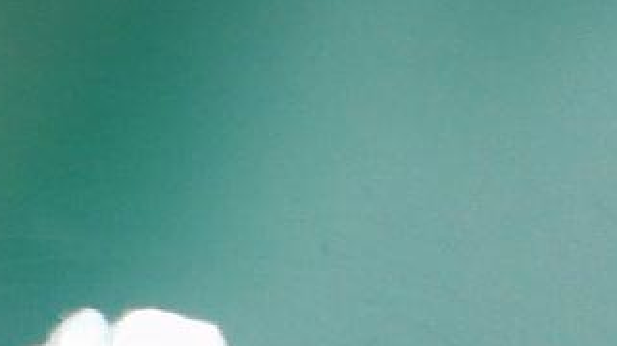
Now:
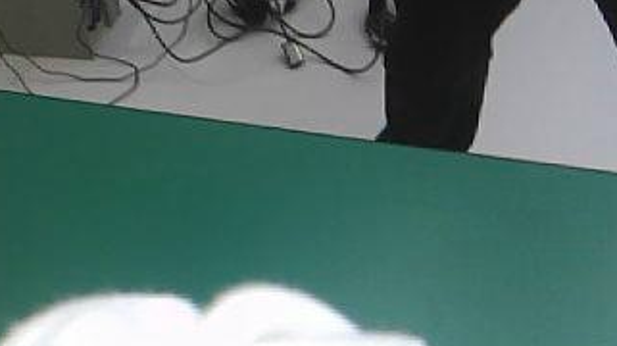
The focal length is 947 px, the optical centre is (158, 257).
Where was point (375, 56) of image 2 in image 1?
out of view
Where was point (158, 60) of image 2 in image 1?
out of view
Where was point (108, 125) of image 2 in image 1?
out of view
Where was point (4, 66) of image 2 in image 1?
out of view
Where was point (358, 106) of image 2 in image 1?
out of view
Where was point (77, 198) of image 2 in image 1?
out of view
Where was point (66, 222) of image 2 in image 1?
out of view
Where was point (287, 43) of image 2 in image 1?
out of view
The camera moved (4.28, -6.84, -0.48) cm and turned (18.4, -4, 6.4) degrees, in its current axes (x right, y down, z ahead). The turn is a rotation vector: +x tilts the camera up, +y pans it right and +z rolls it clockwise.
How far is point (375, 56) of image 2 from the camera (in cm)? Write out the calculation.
In image 1: out of view, so can't triangulate
Depth by eye ≈ 204.6 cm
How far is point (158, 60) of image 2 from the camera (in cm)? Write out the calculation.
In image 1: out of view, so can't triangulate
Depth by eye ≈ 217.3 cm
